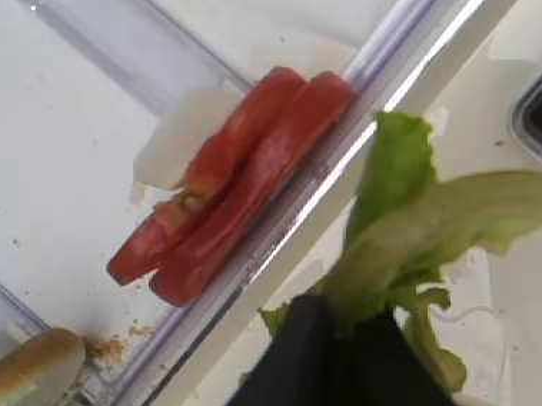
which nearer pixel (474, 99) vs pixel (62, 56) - Pixel (474, 99)
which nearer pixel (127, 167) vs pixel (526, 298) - Pixel (526, 298)
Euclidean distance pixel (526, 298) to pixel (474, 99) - 75mm
